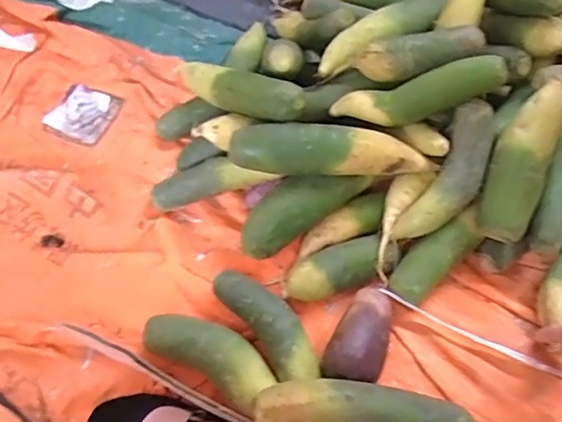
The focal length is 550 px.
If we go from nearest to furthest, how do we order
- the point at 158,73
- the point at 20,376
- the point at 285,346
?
the point at 285,346 → the point at 20,376 → the point at 158,73

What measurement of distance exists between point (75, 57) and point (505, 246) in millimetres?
831

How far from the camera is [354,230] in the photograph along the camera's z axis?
0.767m

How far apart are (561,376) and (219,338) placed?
413 millimetres

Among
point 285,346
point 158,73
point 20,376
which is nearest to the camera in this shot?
point 285,346

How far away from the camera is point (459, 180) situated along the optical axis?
26.84 inches

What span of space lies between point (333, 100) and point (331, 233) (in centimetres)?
18.6

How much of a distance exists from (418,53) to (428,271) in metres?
0.280

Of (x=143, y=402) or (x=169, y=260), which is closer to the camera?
(x=143, y=402)

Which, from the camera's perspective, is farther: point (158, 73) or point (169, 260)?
point (158, 73)

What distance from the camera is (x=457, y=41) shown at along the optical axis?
68.6 centimetres

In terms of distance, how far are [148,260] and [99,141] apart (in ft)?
0.868

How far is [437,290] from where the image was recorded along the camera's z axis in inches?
28.72

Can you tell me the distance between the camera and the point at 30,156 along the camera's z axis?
92.9 cm

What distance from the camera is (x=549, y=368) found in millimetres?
655

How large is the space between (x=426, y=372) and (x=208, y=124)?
1.447 ft

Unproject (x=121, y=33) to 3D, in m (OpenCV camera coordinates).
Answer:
(-0.313, -0.349, 1.073)

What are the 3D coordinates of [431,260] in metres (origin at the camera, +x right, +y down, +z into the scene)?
(0.197, 0.065, 0.717)

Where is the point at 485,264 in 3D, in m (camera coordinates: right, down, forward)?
(0.271, 0.071, 0.725)

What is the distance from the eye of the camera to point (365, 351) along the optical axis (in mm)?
639

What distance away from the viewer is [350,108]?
2.394 ft

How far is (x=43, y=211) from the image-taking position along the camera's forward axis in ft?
2.815

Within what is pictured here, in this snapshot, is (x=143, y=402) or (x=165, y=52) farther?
(x=165, y=52)
